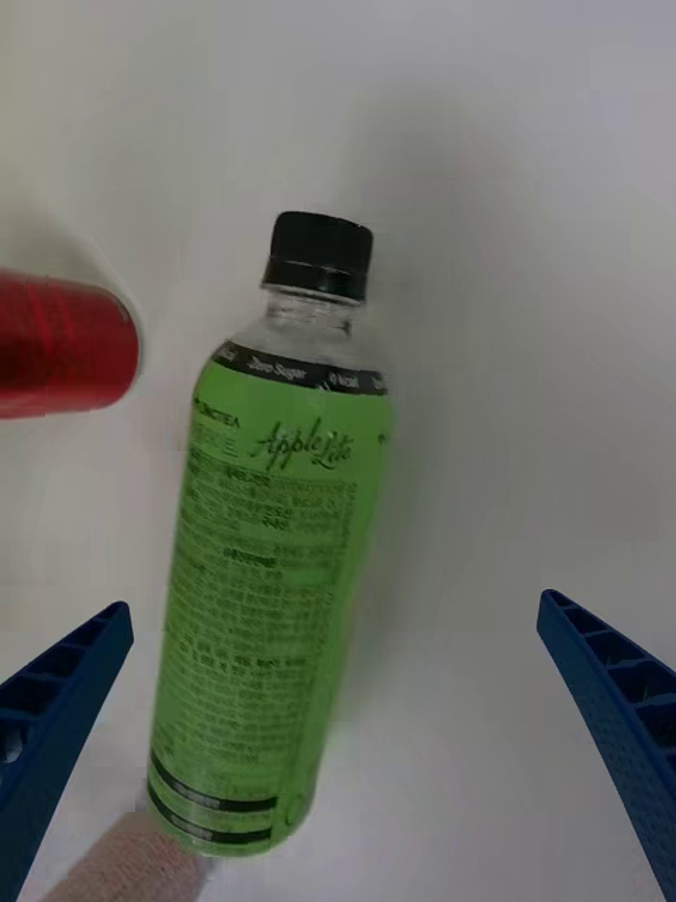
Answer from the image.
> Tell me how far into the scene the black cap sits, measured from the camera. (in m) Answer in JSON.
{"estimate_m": 0.156}
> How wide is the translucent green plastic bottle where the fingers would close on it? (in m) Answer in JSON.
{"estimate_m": 0.058}
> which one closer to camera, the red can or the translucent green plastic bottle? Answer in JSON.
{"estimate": "translucent green plastic bottle"}
